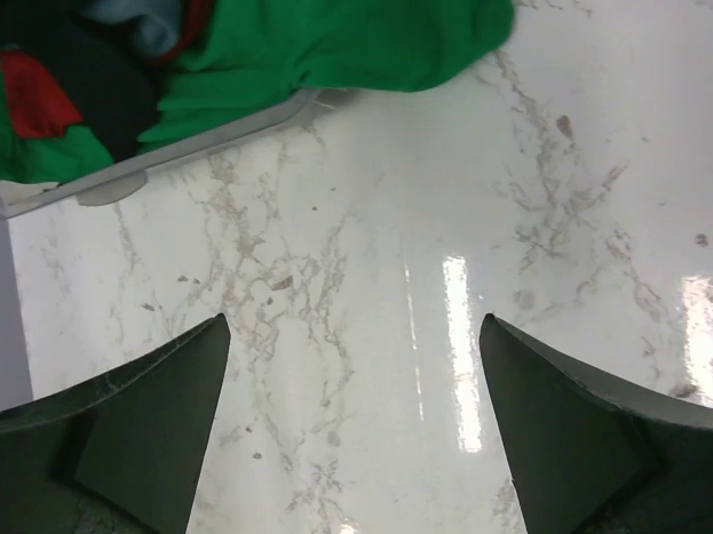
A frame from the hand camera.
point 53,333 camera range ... 57.7 centimeters.
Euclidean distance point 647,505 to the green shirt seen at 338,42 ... 22.0 centimeters.
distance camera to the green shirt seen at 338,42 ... 22.0 centimeters.
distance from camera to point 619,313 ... 25.5 centimeters.
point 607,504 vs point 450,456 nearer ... Point 607,504.
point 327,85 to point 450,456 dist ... 25.8 centimeters.
